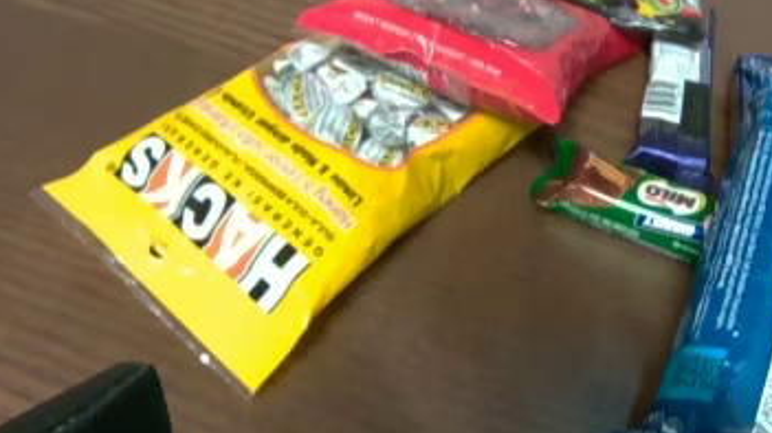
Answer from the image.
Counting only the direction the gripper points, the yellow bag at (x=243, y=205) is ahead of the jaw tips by 0.142 m.
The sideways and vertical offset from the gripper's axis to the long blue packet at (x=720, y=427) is 0.065 m right and 0.086 m down.
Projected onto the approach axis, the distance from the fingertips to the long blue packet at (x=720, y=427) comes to 0.075 m.
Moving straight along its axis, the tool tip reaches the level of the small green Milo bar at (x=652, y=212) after 0.172 m.
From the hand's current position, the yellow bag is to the left.
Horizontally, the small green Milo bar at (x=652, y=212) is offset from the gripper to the right.
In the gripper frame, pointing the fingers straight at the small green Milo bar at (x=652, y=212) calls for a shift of 0.064 m right and 0.074 m down.
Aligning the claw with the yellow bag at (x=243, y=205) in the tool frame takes 0.085 m left and 0.054 m down.
